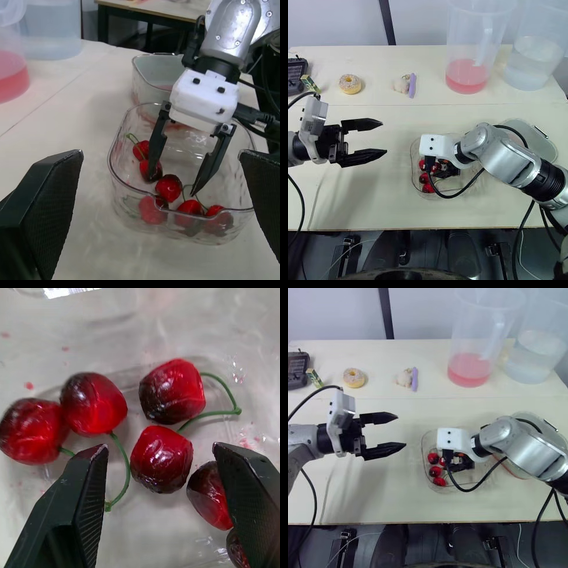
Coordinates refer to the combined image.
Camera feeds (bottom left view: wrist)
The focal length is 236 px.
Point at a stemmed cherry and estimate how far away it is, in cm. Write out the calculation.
Location: (173, 390)
Endpoints: (140, 402), (202, 382)
Size in the image = √((202 - 140)² + (402 - 382)²) = 65 px
Actual size ≈ 3.2 cm
Distance from the camera = focal length · actual size / size in the image = 236 · 3.2 / 65 = 11.6 cm
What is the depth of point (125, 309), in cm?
12.8
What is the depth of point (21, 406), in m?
0.108
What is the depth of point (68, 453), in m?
0.122
